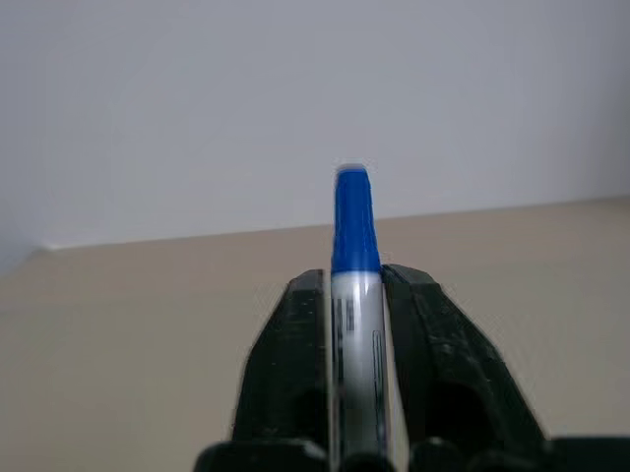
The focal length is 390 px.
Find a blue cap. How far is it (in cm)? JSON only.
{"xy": [355, 251], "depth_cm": 10.4}
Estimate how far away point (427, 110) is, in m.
0.520
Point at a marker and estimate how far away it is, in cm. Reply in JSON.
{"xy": [359, 378], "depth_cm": 8.3}
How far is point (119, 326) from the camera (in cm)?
38.4
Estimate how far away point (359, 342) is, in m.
0.087
